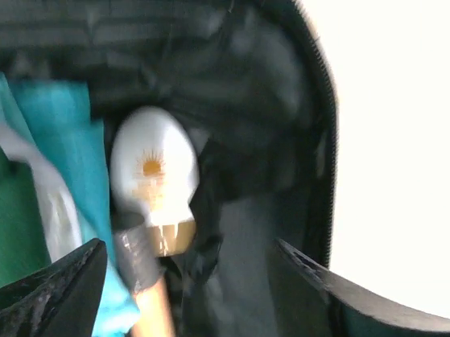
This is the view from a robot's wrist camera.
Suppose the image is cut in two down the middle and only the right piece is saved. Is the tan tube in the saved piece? no
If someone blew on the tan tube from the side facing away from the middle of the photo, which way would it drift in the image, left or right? right
